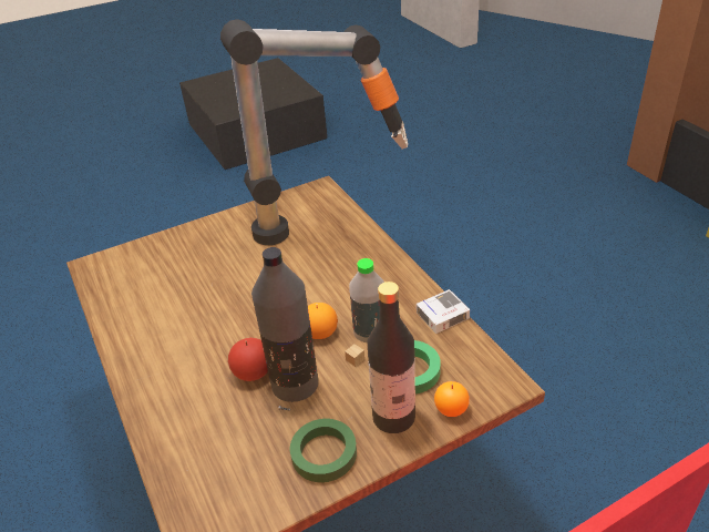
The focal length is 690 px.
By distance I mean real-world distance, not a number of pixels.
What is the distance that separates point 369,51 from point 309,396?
76.0 centimetres

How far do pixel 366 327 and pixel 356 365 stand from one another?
0.075m

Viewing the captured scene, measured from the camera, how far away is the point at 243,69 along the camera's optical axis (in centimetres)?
136.3

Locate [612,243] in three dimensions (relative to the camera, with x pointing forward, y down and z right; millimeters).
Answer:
(2504, -84, 955)

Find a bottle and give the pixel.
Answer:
[365,299]

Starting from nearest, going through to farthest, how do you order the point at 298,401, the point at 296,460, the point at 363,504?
the point at 296,460 → the point at 298,401 → the point at 363,504

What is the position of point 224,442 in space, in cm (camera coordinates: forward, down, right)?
(119.4, 30.5, -22.4)

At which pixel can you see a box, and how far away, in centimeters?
(442, 311), 137.1 centimeters

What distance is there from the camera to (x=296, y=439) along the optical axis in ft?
3.802

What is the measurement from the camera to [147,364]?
1.351 meters

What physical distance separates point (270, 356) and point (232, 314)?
0.938 feet

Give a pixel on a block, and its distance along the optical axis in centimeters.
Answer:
(355, 355), 129.5 centimeters

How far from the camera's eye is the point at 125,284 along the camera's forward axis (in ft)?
5.064

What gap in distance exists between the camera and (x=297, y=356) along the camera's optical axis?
118.3 centimetres

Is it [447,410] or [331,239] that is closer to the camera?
[447,410]

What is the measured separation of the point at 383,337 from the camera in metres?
1.057

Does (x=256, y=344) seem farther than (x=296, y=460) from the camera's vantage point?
Yes

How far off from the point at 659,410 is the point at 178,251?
138.3 centimetres

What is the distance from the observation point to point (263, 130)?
1.459 m

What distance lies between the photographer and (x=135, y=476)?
187.2cm
